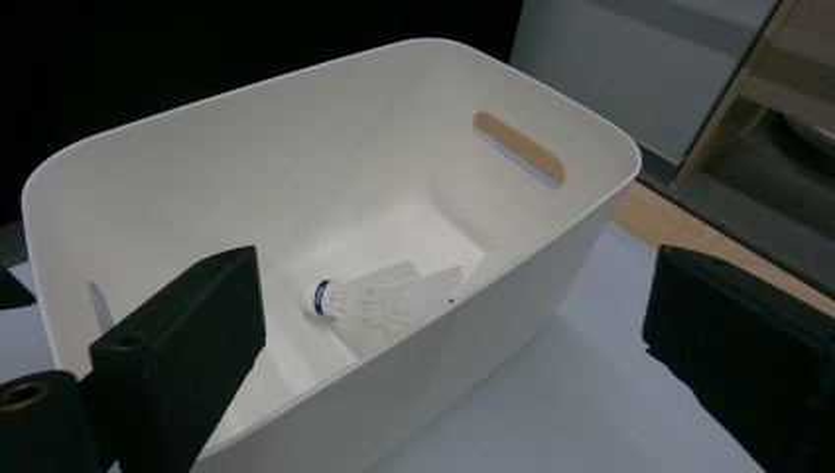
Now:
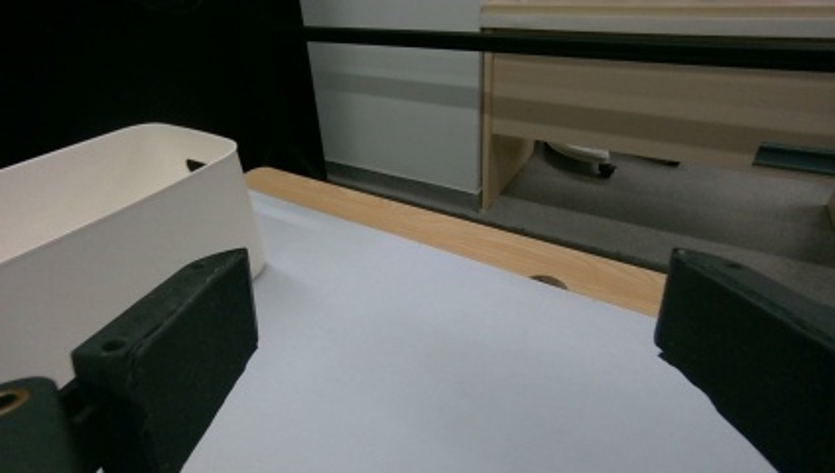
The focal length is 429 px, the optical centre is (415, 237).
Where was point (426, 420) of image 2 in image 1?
out of view
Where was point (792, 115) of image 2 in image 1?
out of view
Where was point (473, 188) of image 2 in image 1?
[675, 156]
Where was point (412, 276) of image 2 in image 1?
hidden
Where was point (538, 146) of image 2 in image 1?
[767, 117]
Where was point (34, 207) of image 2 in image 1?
[274, 147]
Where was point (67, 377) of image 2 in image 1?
out of view
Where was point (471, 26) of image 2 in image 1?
out of view
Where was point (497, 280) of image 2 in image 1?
out of view
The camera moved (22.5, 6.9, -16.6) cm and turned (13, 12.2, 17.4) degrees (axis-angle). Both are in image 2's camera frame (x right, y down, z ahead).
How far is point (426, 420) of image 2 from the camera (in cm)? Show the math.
In image 1: out of view, so can't triangulate
Depth ≈ 32.2 cm
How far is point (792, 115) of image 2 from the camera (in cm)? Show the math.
In image 1: out of view, so can't triangulate
Depth ≈ 109.0 cm
